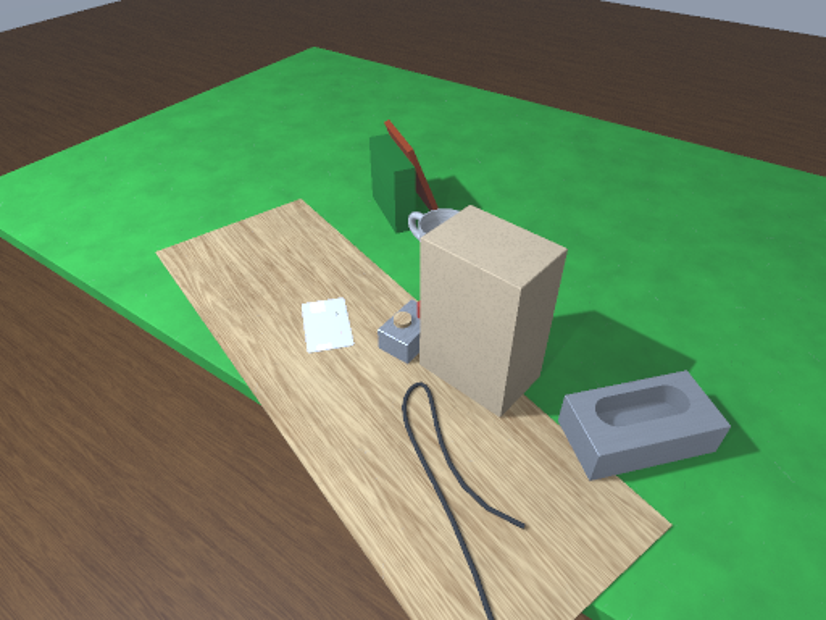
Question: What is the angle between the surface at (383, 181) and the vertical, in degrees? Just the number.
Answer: 0

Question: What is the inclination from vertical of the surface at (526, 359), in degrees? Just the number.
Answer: 0

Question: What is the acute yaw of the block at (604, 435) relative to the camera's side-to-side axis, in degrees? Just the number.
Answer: 14

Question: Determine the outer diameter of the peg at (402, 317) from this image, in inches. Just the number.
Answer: 0.8

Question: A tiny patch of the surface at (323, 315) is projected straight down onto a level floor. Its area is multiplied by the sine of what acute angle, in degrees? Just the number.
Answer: 90

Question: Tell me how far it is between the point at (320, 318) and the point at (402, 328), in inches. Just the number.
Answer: 4.6

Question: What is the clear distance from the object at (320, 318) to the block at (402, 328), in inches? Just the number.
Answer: 1.2

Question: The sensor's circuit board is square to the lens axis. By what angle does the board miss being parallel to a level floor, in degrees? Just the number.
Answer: 47

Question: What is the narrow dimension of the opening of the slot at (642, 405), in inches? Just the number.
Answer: 1.4

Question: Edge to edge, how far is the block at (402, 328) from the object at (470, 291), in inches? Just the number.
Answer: 0.5

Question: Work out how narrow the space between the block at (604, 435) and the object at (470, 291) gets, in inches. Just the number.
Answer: 1.8

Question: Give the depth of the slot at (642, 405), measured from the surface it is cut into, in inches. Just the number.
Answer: 1.0

